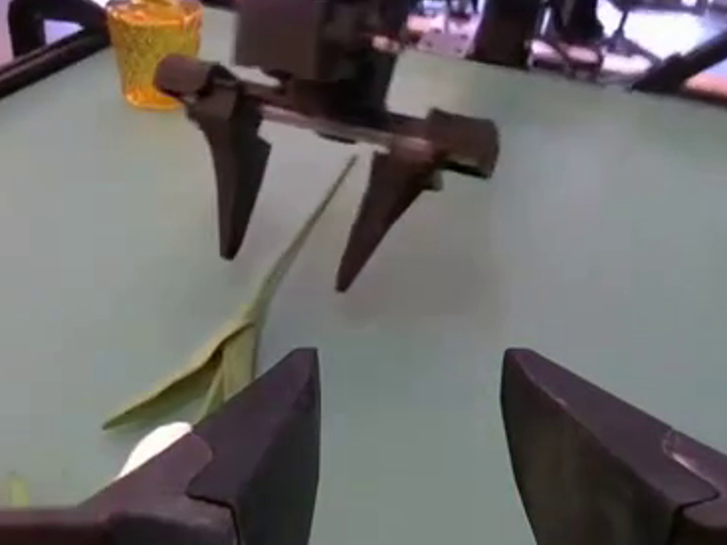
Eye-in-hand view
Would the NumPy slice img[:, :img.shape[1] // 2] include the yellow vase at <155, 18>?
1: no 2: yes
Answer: 2
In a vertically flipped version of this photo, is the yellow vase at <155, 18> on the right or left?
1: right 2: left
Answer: 2
